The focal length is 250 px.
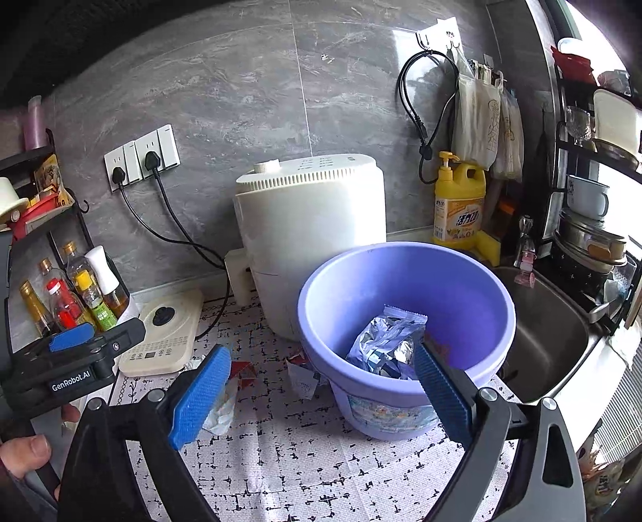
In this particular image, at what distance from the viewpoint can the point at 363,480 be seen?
0.638 ft

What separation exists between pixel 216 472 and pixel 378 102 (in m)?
0.67

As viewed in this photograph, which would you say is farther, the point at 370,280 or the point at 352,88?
the point at 352,88

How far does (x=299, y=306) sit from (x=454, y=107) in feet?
1.92

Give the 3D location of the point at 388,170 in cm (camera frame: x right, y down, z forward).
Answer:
(14.6, -22.8, 48.7)

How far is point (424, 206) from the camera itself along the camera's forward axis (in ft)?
1.79

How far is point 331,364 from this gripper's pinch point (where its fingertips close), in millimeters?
32

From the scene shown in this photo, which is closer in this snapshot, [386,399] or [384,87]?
[386,399]

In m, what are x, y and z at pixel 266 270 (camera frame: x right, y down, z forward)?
(-0.069, -0.006, 0.312)

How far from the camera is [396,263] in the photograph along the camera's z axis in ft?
0.93

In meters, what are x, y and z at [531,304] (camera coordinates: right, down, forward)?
(0.516, 0.072, 0.438)

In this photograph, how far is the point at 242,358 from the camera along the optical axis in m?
0.37

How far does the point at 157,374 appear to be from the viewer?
1.123 feet

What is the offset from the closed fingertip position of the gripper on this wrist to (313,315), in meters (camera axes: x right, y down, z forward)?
(-0.008, -0.001, 0.083)

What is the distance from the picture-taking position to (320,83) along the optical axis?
0.37 meters

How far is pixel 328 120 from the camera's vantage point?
413 mm

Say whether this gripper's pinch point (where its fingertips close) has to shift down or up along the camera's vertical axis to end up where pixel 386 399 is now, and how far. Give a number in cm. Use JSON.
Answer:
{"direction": "down", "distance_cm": 4.0}

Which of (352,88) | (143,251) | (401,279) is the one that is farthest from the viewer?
(143,251)

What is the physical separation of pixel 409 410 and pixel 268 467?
18.5 centimetres

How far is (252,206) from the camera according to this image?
0.27 metres

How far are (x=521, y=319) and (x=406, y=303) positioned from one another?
0.44 m

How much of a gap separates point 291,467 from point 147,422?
23.7cm

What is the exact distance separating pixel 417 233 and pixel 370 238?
33.2 centimetres

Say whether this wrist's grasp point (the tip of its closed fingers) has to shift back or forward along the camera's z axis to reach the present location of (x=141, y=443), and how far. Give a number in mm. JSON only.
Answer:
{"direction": "back", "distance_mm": 83}

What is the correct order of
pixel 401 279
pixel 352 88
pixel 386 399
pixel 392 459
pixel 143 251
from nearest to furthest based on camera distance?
pixel 386 399
pixel 392 459
pixel 401 279
pixel 352 88
pixel 143 251

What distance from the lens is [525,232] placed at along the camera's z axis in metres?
0.41

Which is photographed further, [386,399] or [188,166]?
[188,166]
